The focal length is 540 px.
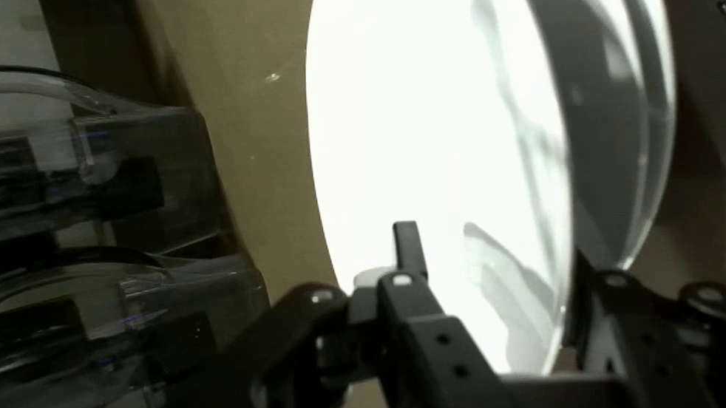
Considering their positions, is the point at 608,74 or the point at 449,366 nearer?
the point at 449,366

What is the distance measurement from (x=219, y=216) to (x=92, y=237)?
0.416 ft

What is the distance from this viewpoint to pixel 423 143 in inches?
9.28

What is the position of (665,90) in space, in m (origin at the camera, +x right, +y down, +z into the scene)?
(0.078, -0.029, 0.138)

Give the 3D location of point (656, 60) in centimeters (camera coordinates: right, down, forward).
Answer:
(7.6, -3.7, 13.8)

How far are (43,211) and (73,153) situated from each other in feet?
0.20

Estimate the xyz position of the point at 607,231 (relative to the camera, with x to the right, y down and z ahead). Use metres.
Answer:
(0.069, 0.008, 0.151)

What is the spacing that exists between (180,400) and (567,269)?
0.297ft

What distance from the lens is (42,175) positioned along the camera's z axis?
0.52 meters

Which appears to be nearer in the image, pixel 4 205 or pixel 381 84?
pixel 381 84

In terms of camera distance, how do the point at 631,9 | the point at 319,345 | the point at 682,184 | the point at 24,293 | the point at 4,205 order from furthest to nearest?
the point at 4,205
the point at 24,293
the point at 682,184
the point at 631,9
the point at 319,345

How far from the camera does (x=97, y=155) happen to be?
1.775 feet

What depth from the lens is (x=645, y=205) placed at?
0.478 feet

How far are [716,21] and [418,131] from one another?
114 millimetres

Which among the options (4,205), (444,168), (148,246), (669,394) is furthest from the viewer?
(148,246)

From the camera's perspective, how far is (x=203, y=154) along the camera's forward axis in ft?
1.93

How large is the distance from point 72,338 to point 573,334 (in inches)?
17.70

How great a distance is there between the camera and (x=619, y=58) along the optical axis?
0.14m

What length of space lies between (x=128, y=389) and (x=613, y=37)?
0.50 meters

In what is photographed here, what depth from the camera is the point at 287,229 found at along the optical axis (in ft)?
1.51

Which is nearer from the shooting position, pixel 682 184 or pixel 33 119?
pixel 682 184

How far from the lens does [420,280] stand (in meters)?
0.13

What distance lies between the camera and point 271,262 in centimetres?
50.7
